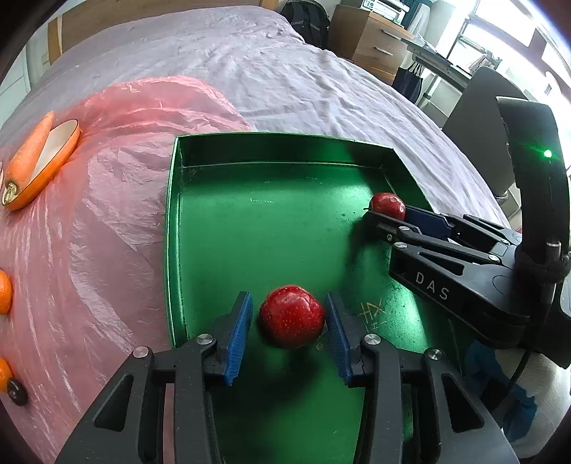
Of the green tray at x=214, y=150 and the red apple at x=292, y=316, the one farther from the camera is the green tray.
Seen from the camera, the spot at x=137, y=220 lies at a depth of 0.129 meters.
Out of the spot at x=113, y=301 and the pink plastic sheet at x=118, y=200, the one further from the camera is the pink plastic sheet at x=118, y=200.
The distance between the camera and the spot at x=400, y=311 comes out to 0.150 meters.
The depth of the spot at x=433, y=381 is 0.048 meters.
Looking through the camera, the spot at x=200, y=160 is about 0.167 meters away.
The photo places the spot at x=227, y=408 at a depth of 0.096 meters.
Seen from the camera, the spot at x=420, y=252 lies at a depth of 0.095 meters.
